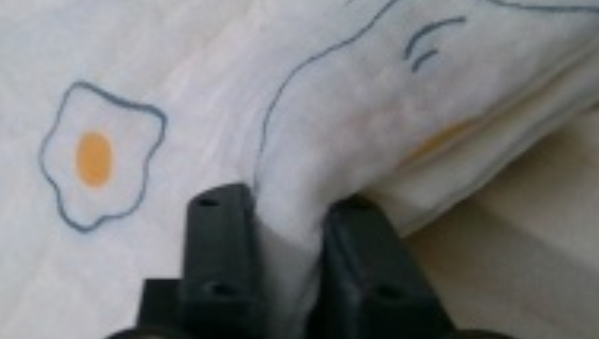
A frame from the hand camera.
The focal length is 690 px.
Is the spot at (328, 242) out past 200 mm from the camera? Return a boolean.
Answer: False
Find the distance between the spot at (229, 201) and the camera. A rough figure will do.
Answer: Maybe 95 mm.
I need to know which of the spot at (166, 87) and the spot at (11, 39) is farther from the camera.
Answer: The spot at (11, 39), I'd say.
Please report the distance between the lens and the spot at (93, 137). A rough figure will do.
Answer: I'd say 131 mm.
Of the spot at (137, 251) and the spot at (163, 327), is the latter farther from the camera? Return a boolean.
Answer: False
How far off is the spot at (229, 201) from the spot at (137, 251)? A rough figure will do.
Answer: My estimate is 31 mm.
Work out how far the spot at (163, 327) is from the spot at (11, 39). A rough figure will do.
Answer: Around 103 mm, point to point.
